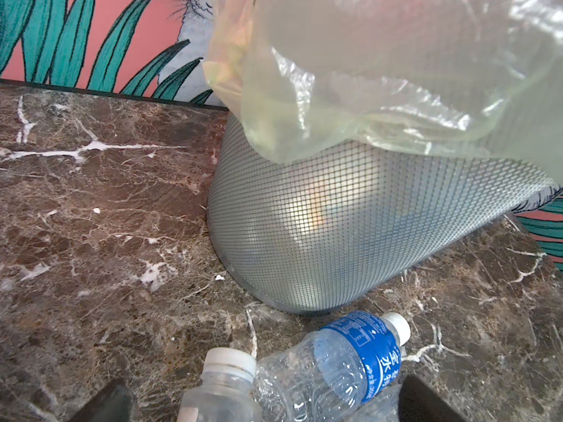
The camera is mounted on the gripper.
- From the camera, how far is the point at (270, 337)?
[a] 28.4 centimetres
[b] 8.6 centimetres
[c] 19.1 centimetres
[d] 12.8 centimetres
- a
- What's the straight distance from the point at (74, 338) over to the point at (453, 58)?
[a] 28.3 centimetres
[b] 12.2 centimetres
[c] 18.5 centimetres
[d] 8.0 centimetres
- a
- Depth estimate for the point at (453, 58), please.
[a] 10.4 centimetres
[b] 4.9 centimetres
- a
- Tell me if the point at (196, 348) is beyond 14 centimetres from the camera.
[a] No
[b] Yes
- b
